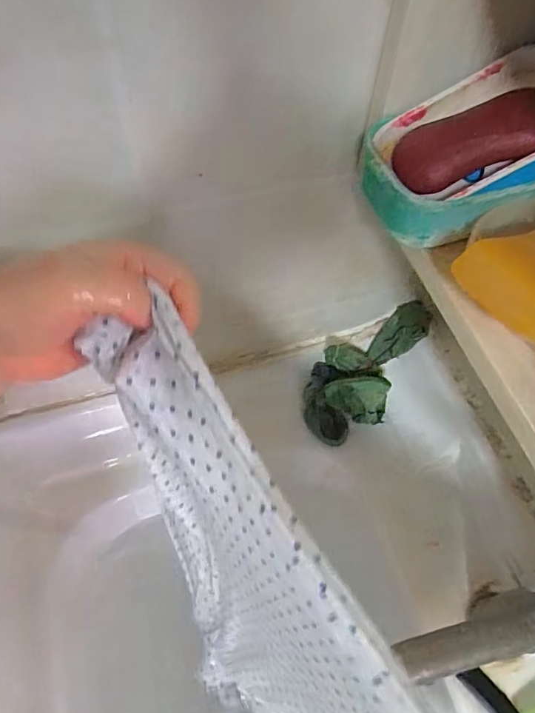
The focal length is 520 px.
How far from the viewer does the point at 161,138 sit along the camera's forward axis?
313mm

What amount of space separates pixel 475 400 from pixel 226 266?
0.874 ft

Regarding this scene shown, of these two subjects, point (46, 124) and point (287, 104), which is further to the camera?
point (287, 104)

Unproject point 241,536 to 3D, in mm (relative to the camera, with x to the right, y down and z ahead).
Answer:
(-12, 87, 249)

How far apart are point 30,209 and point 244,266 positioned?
0.163 m

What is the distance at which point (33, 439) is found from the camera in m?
0.497

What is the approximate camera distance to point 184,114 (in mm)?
306

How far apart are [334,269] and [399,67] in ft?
0.602

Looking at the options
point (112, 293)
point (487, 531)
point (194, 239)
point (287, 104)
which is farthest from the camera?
point (487, 531)

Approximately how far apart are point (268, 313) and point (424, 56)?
0.245 metres

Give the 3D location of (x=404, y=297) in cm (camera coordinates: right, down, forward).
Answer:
(14.1, -6.0, 53.6)

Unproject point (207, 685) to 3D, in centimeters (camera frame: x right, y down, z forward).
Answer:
(-5.1, 28.2, 44.0)

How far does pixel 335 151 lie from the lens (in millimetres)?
365

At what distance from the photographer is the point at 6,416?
1.638 ft

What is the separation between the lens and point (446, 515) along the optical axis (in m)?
0.486

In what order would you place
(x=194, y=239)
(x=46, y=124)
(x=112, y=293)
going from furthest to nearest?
(x=194, y=239)
(x=46, y=124)
(x=112, y=293)

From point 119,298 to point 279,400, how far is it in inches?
12.46

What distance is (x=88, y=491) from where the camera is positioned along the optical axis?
49.1 cm

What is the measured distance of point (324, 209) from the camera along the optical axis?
40.2 centimetres

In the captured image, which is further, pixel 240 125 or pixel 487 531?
pixel 487 531

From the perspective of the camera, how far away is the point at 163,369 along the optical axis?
0.802 ft

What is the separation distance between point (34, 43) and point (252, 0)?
109mm

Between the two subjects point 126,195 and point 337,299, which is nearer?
point 126,195
